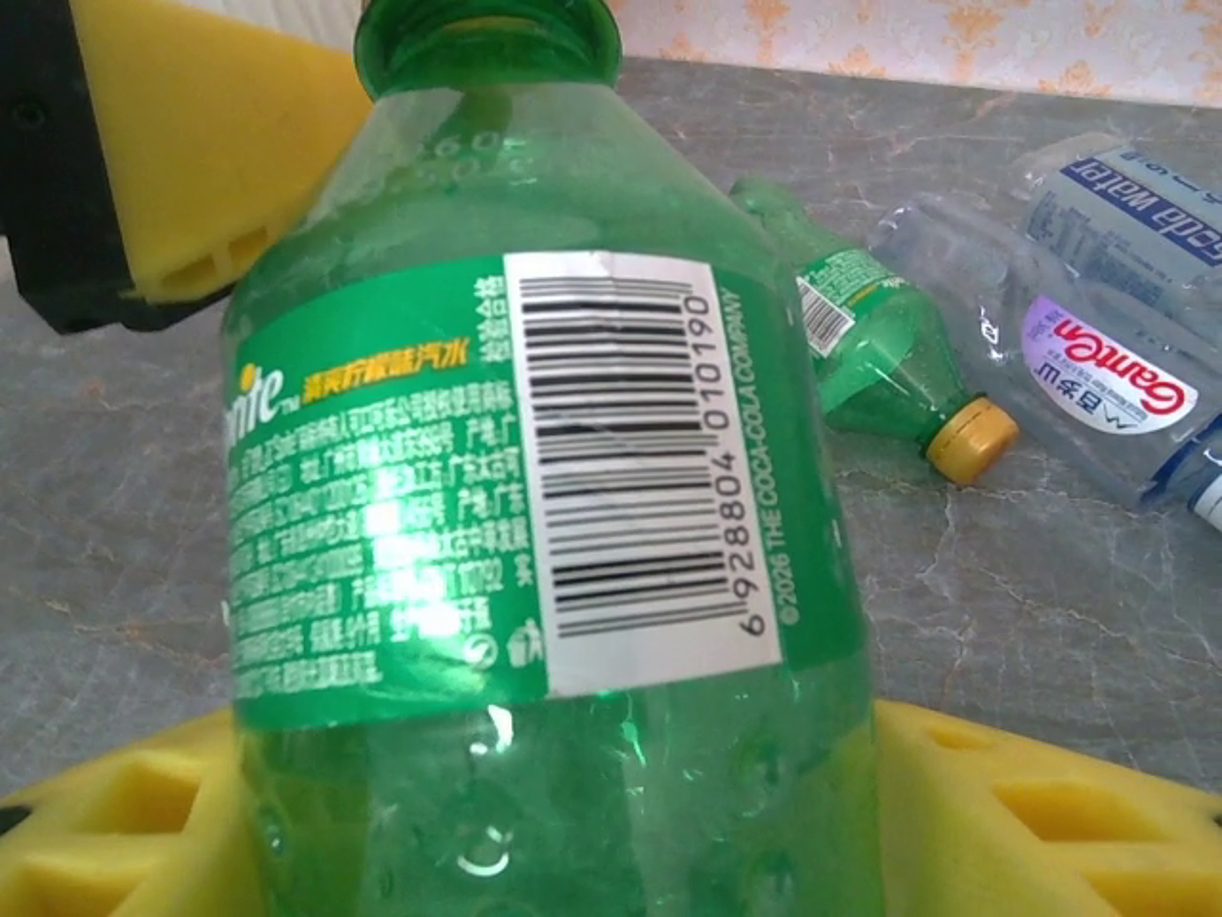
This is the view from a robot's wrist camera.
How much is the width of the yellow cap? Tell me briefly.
21 mm or so.
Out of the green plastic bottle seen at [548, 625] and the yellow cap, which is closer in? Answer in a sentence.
The closer one is the green plastic bottle.
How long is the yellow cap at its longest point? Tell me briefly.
Approximately 30 mm.
